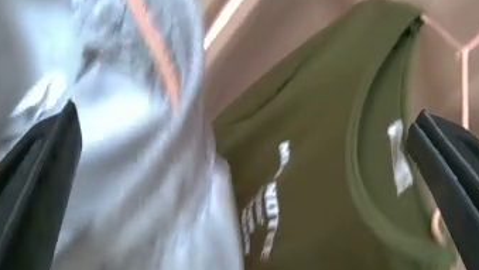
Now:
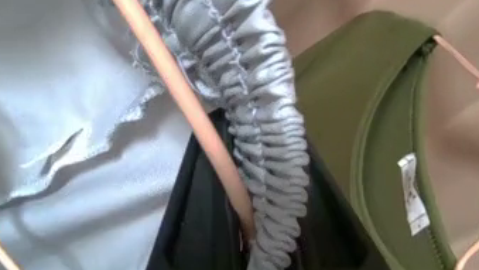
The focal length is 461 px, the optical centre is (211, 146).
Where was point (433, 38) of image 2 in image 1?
[420, 18]
